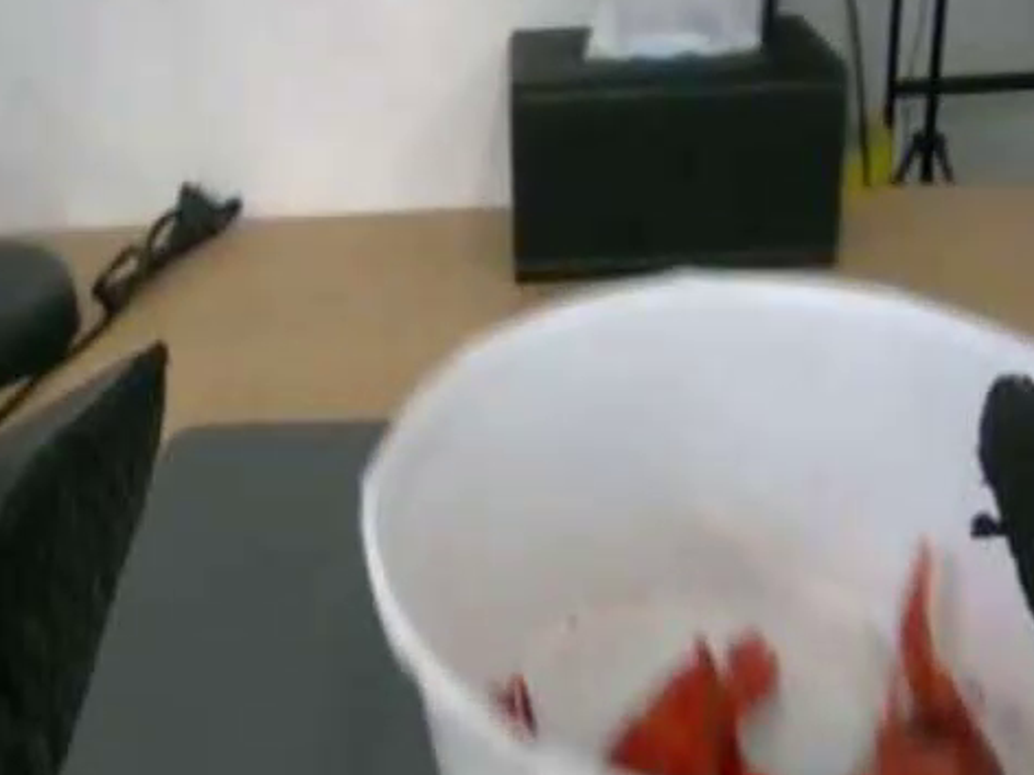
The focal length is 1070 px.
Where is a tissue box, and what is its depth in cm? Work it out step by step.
Pixel: (645, 160)
Endpoints: (510, 155), (847, 137)
Span in pixels = √((847 - 510)² + (155 - 137)²) = 337 px
Physical span ≈ 20.1 cm
Depth = focal length · physical span / span in pixels = 1070 · 20.1 / 337 = 63.8 cm
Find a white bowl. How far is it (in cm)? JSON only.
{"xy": [697, 445], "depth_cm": 39.2}
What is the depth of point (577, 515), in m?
0.381
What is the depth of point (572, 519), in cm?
38.0
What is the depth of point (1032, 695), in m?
0.322
